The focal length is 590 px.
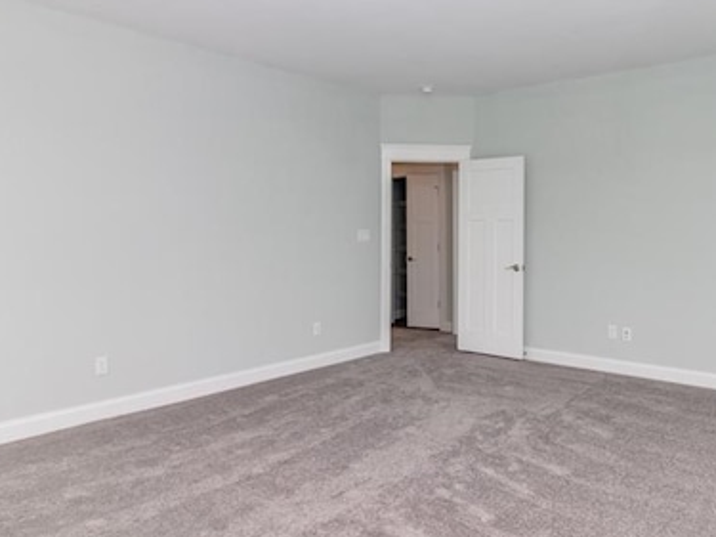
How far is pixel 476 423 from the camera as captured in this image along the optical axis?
3.89m

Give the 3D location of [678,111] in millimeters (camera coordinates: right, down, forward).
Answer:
(2670, -1302, 4648)

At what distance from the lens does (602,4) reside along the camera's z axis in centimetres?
342

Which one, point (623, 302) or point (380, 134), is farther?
point (380, 134)

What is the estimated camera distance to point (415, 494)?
9.49 feet

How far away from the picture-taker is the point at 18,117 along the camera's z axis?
3735 mm

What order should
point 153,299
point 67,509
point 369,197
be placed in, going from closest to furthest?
point 67,509 → point 153,299 → point 369,197

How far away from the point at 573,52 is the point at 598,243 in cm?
175

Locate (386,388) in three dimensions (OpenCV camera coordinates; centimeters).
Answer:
(24, 95, 475)

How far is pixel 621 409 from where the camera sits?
4.08 m

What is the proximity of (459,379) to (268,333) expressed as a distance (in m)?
1.67

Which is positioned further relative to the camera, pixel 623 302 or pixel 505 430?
pixel 623 302

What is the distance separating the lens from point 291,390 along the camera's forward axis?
473 centimetres

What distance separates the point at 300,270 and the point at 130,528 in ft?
9.63

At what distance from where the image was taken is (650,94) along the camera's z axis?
15.8 ft

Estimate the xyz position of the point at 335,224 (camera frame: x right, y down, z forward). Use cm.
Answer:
(-20, -42, 563)

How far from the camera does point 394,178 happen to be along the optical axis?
8220mm

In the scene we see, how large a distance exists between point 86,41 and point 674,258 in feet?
15.4

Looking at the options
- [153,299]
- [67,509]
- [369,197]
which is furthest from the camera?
[369,197]

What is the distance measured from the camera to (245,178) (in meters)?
4.89

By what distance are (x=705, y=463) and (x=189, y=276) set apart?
11.9 ft

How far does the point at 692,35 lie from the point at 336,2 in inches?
99.1

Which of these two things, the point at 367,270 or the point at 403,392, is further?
the point at 367,270
